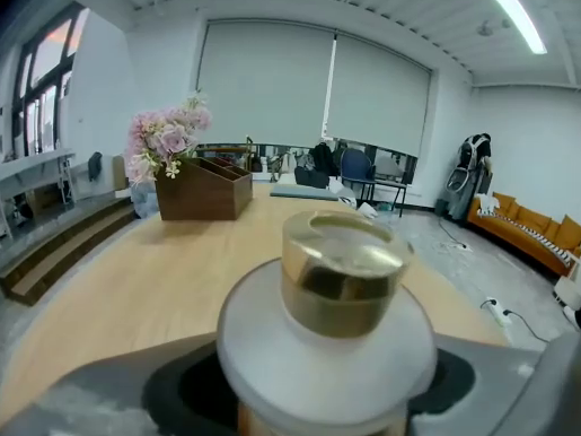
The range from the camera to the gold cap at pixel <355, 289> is 62 millimeters.
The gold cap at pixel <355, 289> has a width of 48 millimeters.
